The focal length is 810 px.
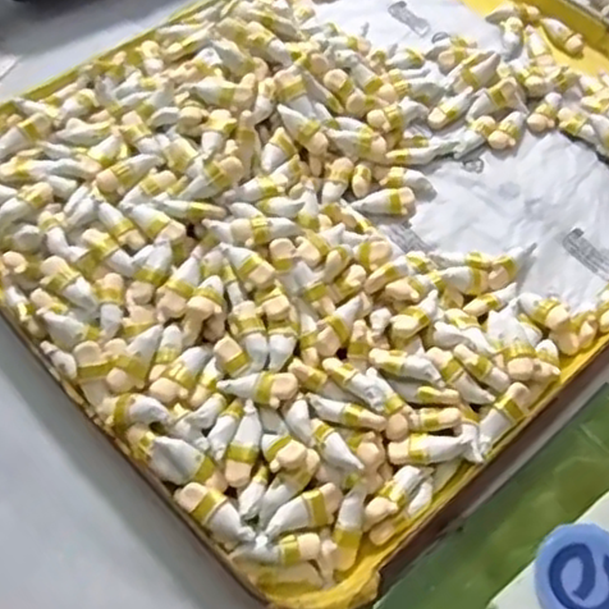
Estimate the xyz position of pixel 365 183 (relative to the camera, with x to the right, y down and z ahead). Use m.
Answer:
(0.021, -0.041, 0.274)

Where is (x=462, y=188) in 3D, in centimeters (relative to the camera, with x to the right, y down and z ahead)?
(5.6, -4.1, 28.1)

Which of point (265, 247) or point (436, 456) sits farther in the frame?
point (265, 247)

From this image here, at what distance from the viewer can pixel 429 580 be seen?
8.21 inches

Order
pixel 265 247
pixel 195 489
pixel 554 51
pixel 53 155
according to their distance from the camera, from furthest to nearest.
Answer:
pixel 554 51
pixel 53 155
pixel 265 247
pixel 195 489

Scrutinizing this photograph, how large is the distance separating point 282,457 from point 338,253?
2.46 inches

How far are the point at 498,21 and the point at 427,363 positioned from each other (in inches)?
6.97

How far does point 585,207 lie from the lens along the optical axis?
0.907 ft

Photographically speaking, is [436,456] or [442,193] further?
[442,193]

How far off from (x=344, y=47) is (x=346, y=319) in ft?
0.416

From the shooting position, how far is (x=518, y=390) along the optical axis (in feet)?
0.730

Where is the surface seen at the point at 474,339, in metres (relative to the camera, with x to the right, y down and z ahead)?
(0.050, 0.010, 0.233)

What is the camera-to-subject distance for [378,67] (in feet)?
1.001

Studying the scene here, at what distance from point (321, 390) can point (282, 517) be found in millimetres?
35

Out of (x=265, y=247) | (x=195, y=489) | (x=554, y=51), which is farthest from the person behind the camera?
(x=554, y=51)

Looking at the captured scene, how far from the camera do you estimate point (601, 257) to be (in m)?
0.266

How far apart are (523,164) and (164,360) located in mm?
148

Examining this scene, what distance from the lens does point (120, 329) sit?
237 millimetres

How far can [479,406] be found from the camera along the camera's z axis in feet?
0.750

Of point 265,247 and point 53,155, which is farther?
point 53,155

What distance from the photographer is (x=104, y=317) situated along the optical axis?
0.238 metres

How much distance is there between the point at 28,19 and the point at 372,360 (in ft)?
0.686

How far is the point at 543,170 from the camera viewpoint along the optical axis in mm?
285
